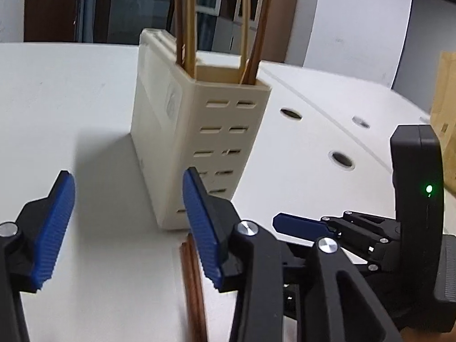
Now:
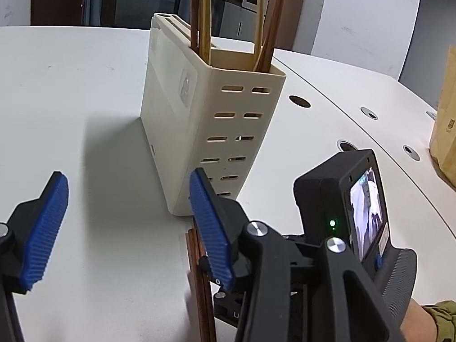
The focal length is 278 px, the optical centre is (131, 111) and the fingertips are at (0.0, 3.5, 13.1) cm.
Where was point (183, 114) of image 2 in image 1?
[169, 128]
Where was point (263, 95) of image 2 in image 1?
[249, 108]
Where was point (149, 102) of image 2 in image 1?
[138, 118]
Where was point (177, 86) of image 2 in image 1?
[164, 101]
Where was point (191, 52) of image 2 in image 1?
[176, 67]
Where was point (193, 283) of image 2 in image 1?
[186, 295]
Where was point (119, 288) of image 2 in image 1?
[112, 300]
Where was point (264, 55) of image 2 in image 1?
[249, 68]
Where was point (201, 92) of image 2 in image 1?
[186, 106]
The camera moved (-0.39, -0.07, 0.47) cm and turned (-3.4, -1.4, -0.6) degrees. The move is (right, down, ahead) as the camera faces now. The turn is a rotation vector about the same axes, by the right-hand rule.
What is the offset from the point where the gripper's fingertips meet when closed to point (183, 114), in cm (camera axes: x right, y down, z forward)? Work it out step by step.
In image 1: (169, 128)
Lens distortion: small
Without the rotation = (169, 128) rotated by (3.4, 1.4, 0.6) degrees = (176, 112)
Disparity in x = 176 - 183 = -7 px, too small to triangulate
Depth ~ 22.3 cm
Right of the camera = (x - centre x) * depth / focal length = (183 - 131) * 22.3 / 278 = 4.2 cm
Down from the camera = (y - centre y) * depth / focal length = (114 - 111) * 22.3 / 278 = 0.2 cm
From the fingertips = (right, down, depth) - fingertips = (4.2, 0.2, 22.3) - (0.0, 3.5, 13.1) = (4.2, -3.3, 9.2) cm
Would closing now pinch that exact spot? no
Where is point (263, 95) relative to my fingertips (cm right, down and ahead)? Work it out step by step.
In image 1: (249, 108)
Lens distortion: too large to triangulate
Depth ~ 18.5 cm
Right of the camera ~ 9.6 cm
Down from the camera ~ -1.1 cm
From the fingertips = (right, down, depth) - fingertips = (9.6, -1.1, 18.5) - (0.0, 3.5, 13.1) = (9.6, -4.6, 5.4) cm
Would closing now pinch that exact spot? no
